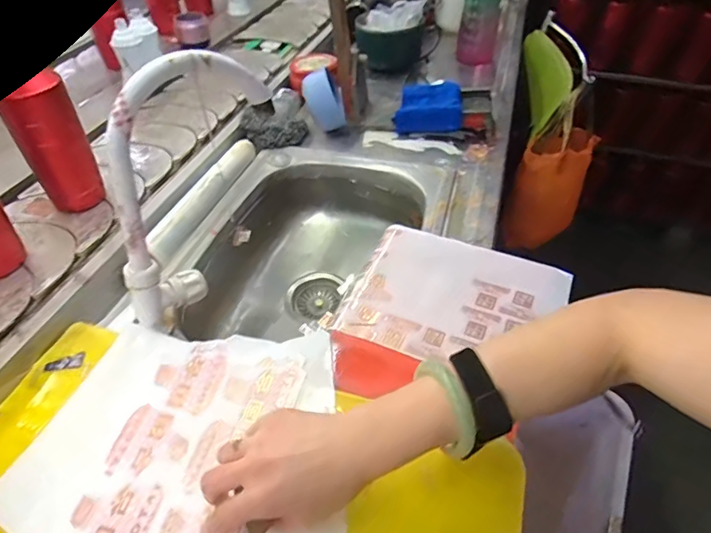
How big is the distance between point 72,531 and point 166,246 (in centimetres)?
35.6

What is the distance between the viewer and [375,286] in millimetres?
596

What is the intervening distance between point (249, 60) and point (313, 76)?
36.8 centimetres

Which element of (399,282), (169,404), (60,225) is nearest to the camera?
(169,404)

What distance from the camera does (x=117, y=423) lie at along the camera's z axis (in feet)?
1.570

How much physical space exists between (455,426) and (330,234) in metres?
0.502

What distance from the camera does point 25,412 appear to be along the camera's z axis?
0.489 m

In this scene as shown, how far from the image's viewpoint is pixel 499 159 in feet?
2.691

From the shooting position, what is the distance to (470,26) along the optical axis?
112.1 cm

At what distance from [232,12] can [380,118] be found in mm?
658

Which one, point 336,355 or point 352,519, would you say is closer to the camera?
point 352,519

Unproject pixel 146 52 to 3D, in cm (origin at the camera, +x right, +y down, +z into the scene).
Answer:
(-41.2, -42.1, 93.9)

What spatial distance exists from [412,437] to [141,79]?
0.385 metres

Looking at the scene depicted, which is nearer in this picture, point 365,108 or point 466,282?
point 466,282

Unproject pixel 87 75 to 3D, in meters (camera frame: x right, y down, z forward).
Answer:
(-0.591, -0.420, 1.052)

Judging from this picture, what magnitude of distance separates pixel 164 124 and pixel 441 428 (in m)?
0.798

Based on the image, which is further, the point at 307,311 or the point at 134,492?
the point at 307,311

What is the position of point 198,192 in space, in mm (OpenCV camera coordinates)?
(-239, -114, 728)

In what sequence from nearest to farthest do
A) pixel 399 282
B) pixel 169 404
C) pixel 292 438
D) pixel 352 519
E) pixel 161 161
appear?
pixel 292 438 < pixel 352 519 < pixel 169 404 < pixel 399 282 < pixel 161 161

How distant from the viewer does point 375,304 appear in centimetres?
58.0

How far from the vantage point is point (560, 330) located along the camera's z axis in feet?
1.169

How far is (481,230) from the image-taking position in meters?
0.695

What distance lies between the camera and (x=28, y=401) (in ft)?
1.637
